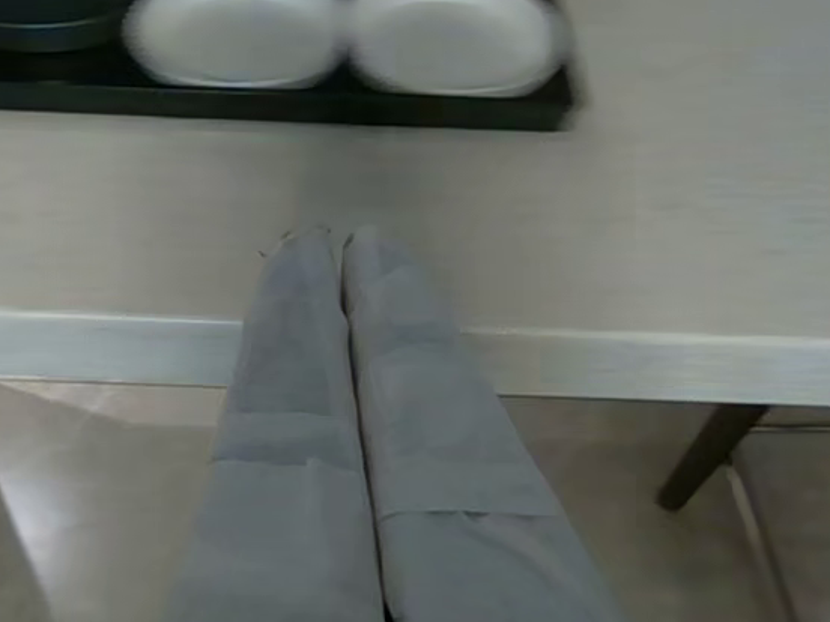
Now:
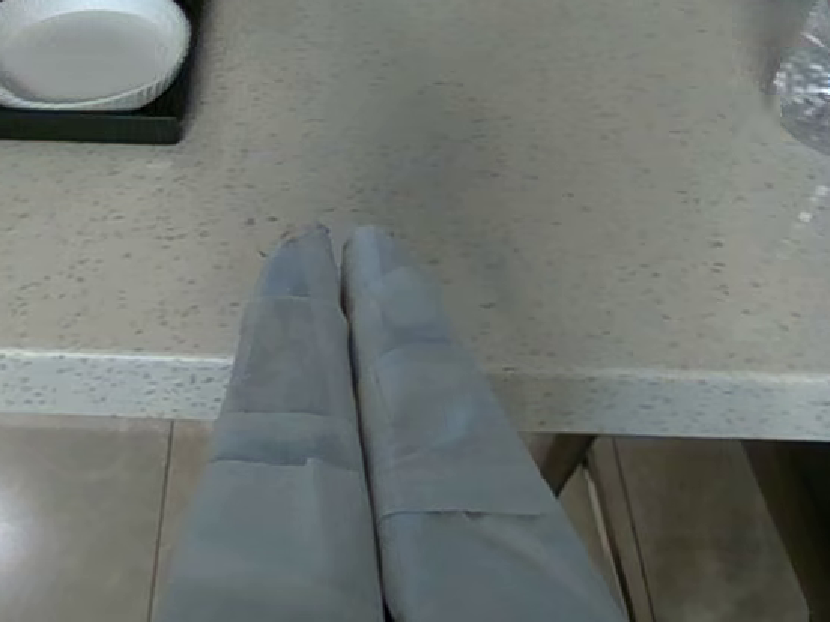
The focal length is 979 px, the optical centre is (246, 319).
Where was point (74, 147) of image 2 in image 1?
[458, 134]
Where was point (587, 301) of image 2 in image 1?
out of view
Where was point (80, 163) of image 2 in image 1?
[469, 149]
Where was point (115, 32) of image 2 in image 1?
[462, 22]
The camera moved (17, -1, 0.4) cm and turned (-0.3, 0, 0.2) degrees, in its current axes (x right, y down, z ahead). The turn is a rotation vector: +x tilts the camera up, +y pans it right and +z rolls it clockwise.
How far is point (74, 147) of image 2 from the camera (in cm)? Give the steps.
In image 1: (458, 134)
Lens distortion: small
Corrected for the turn = (458, 134) rotated by (0.3, 0, -0.2) degrees = (458, 128)
Shift in x = 458 - 74 = 384 px
Pixels from centre = 458 - 246 = 212 px
Depth = (focal length * move right - pixels from centre * move ahead) / shift = (979 * 17 - 212 * 0.4) / 384 = (16643 - 84.8) / 384 = 16558.2 / 384 = 43.1 cm
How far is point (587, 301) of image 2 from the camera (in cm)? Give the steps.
In image 1: out of view, so can't triangulate
Estimated depth ~ 37.3 cm
